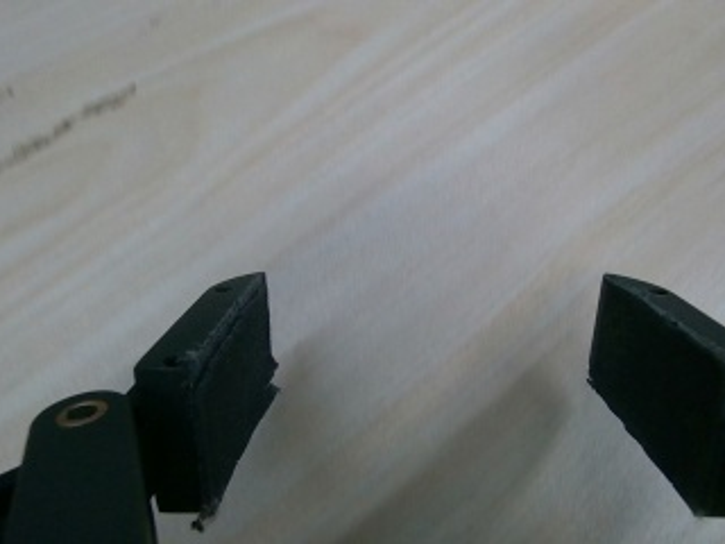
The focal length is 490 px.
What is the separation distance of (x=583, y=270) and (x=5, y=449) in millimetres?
140

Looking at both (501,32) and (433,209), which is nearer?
(433,209)

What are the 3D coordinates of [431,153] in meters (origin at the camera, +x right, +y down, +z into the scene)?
(0.020, -0.034, 0.138)

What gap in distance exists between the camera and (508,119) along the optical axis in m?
0.143

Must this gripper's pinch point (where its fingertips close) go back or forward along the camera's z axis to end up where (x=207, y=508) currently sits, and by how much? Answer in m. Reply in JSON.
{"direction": "back", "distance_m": 0.042}

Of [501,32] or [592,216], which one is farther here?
[501,32]

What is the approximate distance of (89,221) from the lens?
13.3cm

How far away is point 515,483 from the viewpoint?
10.4cm

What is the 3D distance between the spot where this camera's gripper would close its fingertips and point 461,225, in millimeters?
27

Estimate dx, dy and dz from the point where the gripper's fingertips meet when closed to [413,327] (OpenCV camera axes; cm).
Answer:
(-0.4, 0.6, 0.6)

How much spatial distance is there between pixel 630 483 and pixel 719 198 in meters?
0.082

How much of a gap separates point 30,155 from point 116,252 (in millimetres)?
43

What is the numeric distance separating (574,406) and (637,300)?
40 millimetres

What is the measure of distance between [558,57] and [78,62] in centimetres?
15.0

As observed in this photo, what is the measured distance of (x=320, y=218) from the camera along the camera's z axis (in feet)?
0.430

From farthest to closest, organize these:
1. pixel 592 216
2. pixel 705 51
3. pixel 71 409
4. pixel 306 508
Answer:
1. pixel 705 51
2. pixel 592 216
3. pixel 306 508
4. pixel 71 409

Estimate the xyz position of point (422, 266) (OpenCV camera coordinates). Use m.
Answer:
(0.015, -0.001, 0.125)

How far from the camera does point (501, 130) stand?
0.141 meters

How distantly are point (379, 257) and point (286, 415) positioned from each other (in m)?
0.044

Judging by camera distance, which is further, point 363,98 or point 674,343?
point 363,98

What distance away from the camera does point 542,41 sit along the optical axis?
0.155m

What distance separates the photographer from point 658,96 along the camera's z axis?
14.5cm

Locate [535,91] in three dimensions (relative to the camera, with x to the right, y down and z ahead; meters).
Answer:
(0.053, -0.055, 0.147)

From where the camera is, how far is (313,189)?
0.135 metres

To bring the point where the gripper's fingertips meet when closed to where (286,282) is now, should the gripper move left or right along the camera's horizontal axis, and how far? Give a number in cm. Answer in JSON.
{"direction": "left", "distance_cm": 3.5}

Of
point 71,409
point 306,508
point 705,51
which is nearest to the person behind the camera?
point 71,409

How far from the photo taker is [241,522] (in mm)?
104
